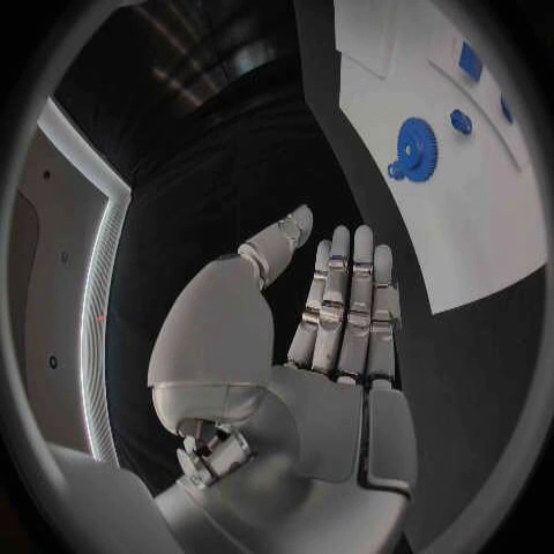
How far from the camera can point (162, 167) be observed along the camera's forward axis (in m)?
1.218

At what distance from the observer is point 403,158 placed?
120mm

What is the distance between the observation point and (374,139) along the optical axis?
179 mm

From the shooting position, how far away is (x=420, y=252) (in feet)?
0.489

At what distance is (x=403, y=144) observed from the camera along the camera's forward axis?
113 millimetres

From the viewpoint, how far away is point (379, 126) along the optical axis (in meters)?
0.157

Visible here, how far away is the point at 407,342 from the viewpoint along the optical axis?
220 mm

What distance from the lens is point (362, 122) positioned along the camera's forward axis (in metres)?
0.192
